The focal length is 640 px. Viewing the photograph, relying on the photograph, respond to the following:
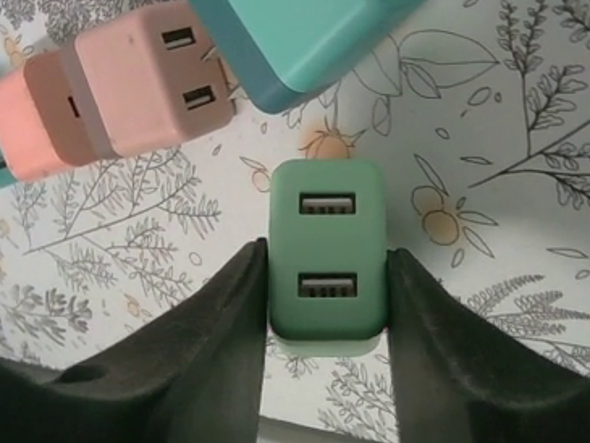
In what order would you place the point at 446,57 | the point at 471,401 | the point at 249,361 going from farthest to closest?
the point at 446,57
the point at 249,361
the point at 471,401

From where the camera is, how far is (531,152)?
0.470 feet

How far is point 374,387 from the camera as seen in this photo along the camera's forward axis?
21.0 cm

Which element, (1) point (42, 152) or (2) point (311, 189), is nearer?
(2) point (311, 189)

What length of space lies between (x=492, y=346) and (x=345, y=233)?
52 mm

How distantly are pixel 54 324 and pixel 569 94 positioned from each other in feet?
1.01

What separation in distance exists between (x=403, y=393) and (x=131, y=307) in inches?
7.69

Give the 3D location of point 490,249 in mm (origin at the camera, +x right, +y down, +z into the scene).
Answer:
(50, 7, 161)

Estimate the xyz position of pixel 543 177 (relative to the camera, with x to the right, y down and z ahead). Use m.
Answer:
(0.058, -0.010, 0.144)

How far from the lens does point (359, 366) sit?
211mm

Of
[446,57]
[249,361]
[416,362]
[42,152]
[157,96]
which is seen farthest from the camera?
[42,152]

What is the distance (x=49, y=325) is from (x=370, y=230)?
278 millimetres

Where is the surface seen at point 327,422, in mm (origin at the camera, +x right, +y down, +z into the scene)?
(12, 72, 234)

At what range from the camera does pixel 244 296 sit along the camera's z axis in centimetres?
11.6

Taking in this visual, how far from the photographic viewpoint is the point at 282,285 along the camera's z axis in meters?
0.13

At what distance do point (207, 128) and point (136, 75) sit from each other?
2.5cm

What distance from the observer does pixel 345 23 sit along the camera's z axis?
131 millimetres

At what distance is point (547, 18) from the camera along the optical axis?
129mm

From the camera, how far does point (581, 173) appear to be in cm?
13.8

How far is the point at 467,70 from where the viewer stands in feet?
0.48

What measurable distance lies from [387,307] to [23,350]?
0.33 meters

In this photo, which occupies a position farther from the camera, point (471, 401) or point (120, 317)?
point (120, 317)

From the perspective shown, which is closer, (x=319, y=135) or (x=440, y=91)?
(x=440, y=91)
